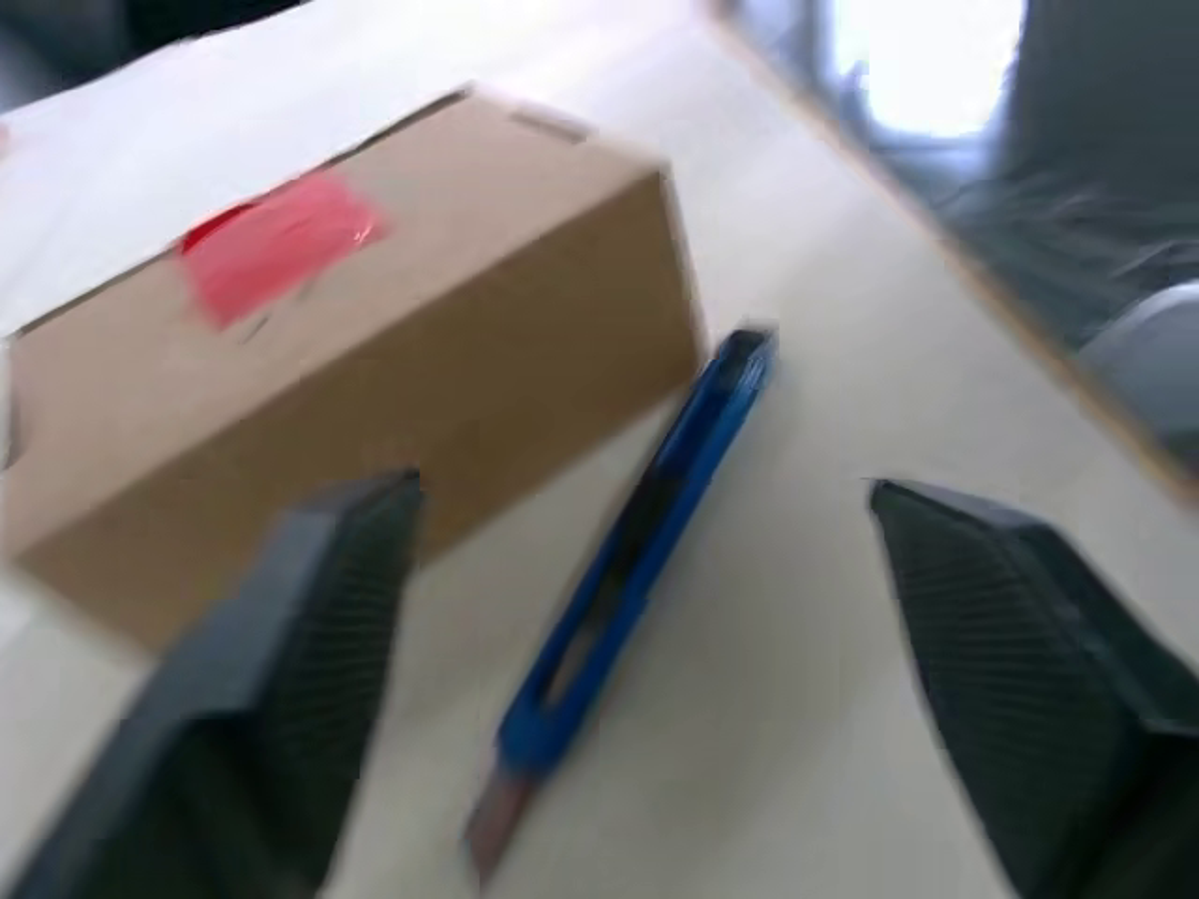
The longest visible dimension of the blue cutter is 14.1 centimetres.
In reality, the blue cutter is 1.5 centimetres wide.
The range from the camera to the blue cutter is 17.2 centimetres.
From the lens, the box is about 14.1 centimetres away.
